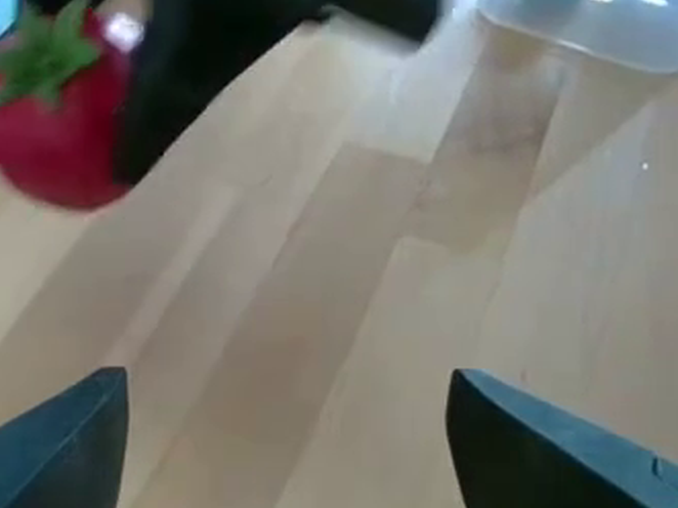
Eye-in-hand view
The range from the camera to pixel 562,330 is 29.6 cm.
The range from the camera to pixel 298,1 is 14.7 cm.
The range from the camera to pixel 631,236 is 32.9 cm.
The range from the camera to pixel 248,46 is 19.9 cm.
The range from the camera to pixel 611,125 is 37.3 cm.
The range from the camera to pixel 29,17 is 21.2 cm.
